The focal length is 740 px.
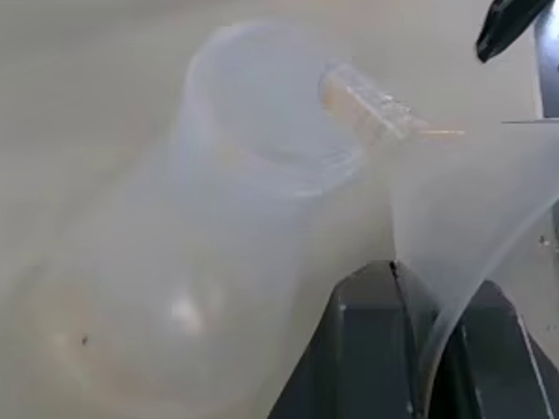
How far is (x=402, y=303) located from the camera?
0.243 ft

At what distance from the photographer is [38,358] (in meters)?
0.233

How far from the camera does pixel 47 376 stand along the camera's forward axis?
0.759 feet

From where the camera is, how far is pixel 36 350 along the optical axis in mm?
234

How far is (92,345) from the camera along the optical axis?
240mm

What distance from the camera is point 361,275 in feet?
0.268

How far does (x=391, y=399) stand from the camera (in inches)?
2.47

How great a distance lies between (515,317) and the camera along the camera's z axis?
0.240 ft

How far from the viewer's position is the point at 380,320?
0.071 metres
